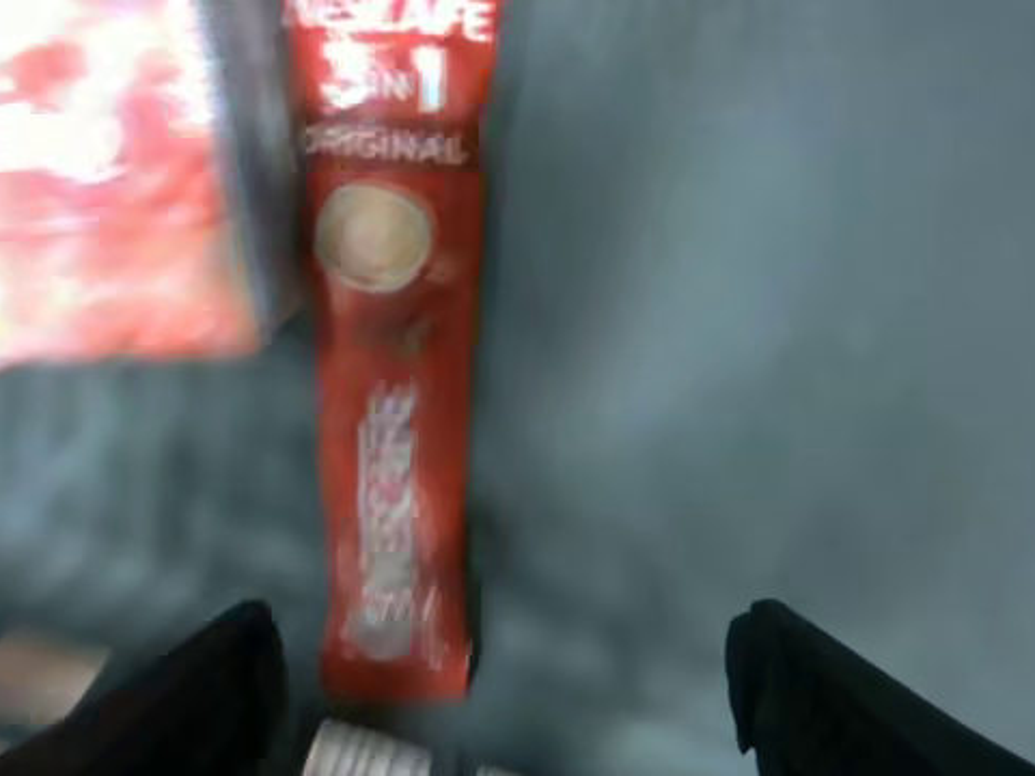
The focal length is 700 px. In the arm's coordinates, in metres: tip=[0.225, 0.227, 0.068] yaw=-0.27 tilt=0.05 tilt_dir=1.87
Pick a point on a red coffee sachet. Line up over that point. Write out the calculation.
Red coffee sachet: at (389, 432)
Where the gripper would land: (516, 463)
Offset right in the image ≈ -0.023 m
Offset up in the image ≈ 0.010 m
Image right, in the arm's axes = (cos(yaw), sin(yaw)) = (cos(-0.27), sin(-0.27)) = (0.964, -0.267)
Image up, in the arm's axes = (-sin(yaw), cos(yaw)) = (0.267, 0.964)
Move = offset right * image right + offset up * image up = -0.023 * (0.964, -0.267) + 0.010 * (0.267, 0.964) = (-0.020, 0.016) m
Target = tip + move = (0.225, 0.227) + (-0.020, 0.016) = (0.205, 0.243) m
Length of the move = sqrt((-0.020)^2 + 0.016^2) = 0.026 m
Lined up already (within 0.02 m)? 0.026 >= 0.02, so no
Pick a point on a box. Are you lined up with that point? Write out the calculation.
Box: at (61, 175)
Where the gripper would land: (516, 463)
Offset right in the image ≈ -0.060 m
Offset up in the image ≈ 0.057 m
Image right, in the arm's axes = (cos(yaw), sin(yaw)) = (cos(-0.27), sin(-0.27)) = (0.964, -0.267)
Image up, in the arm's axes = (-sin(yaw), cos(yaw)) = (0.267, 0.964)
Move = offset right * image right + offset up * image up = -0.060 * (0.964, -0.267) + 0.057 * (0.267, 0.964) = (-0.043, 0.071) m
Target = tip + move = (0.225, 0.227) + (-0.043, 0.071) = (0.182, 0.298) m
Length of the move = sqrt((-0.043)^2 + 0.071^2) = 0.083 m
Lined up (within 0.02 m)? 0.083 >= 0.02, so no
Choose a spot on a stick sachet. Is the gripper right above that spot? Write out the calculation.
Stick sachet: at (389, 369)
Where the gripper would land: (516, 463)
Offset right in the image ≈ -0.021 m
Offset up in the image ≈ 0.024 m
Image right, in the arm's axes = (cos(yaw), sin(yaw)) = (cos(-0.27), sin(-0.27)) = (0.964, -0.267)
Image up, in the arm's axes = (-sin(yaw), cos(yaw)) = (0.267, 0.964)
Move = offset right * image right + offset up * image up = -0.021 * (0.964, -0.267) + 0.024 * (0.267, 0.964) = (-0.014, 0.029) m
Target = tip + move = (0.225, 0.227) + (-0.014, 0.029) = (0.211, 0.256) m
Length of the move = sqrt((-0.014)^2 + 0.029^2) = 0.032 m
Lined up (within 0.02 m)? 0.032 >= 0.02, so no
